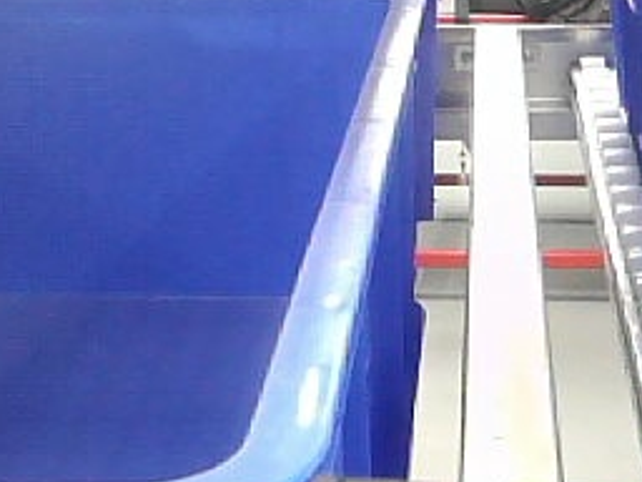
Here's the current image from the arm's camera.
Given the spot at (23, 189) and the spot at (555, 104), the farther one from the lens is the spot at (555, 104).
Given the spot at (540, 48) and the spot at (199, 310), the farther one from the lens is the spot at (540, 48).
Given the spot at (517, 61) and the spot at (194, 224), the farther one from the lens is the spot at (517, 61).
The spot at (593, 51) is at a depth of 47.2 inches.
The estimated distance from the spot at (23, 189) to the spot at (555, 104) is 26.6 inches.
